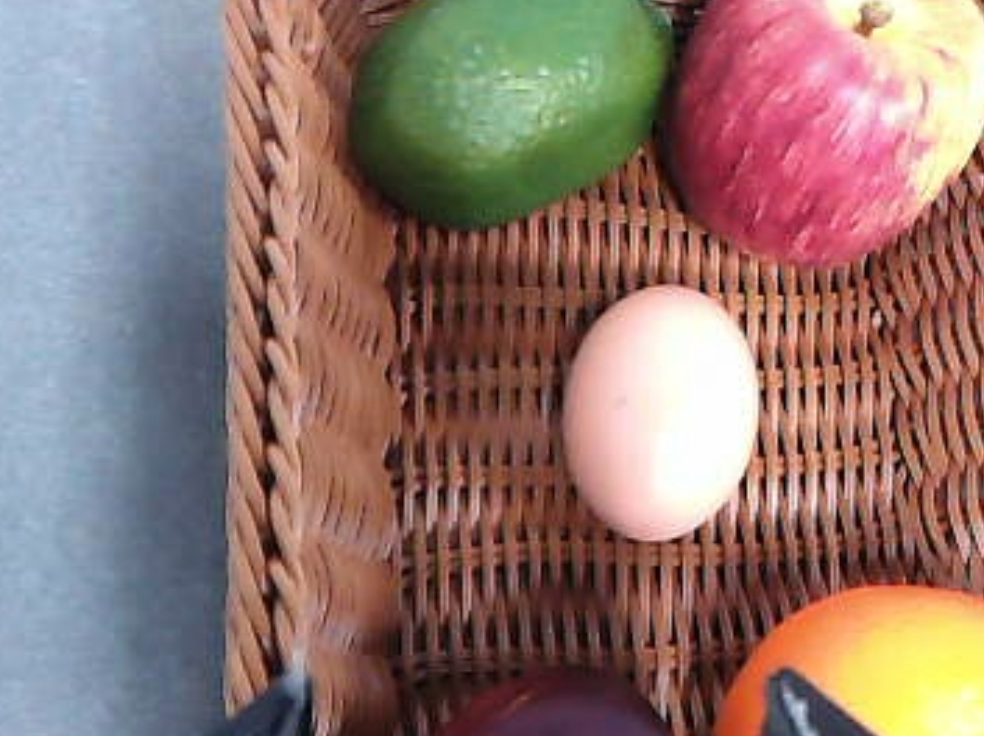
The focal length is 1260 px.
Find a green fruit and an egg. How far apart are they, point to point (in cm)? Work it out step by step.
Green fruit: at (511, 87), depth ~ 27.3 cm
Egg: at (662, 383), depth ~ 27.2 cm
Offset across the image ~ 7.1 cm
Depth offset = 27.3 - 27.2 = 0.1 cm
Total distance = sqrt(offset across the image**2 + depth offset**2) = sqrt(7.1**2 + 0.1**2) = 7.1 cm
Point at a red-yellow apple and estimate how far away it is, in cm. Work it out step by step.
Location: (834, 82)
Edges: (695, 28), (957, 169)
Size in the image = sqrt((957 - 695)**2 + (169 - 28)**2) = 298 px
Actual size ~ 6.8 cm
Depth = focal length * actual size / size in the image = 1260 * 6.8 / 298 = 28.8 cm
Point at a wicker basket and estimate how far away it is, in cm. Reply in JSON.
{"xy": [957, 436], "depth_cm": 31.0}
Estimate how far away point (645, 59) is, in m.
0.29
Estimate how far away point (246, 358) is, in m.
0.24
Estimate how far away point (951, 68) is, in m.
0.28
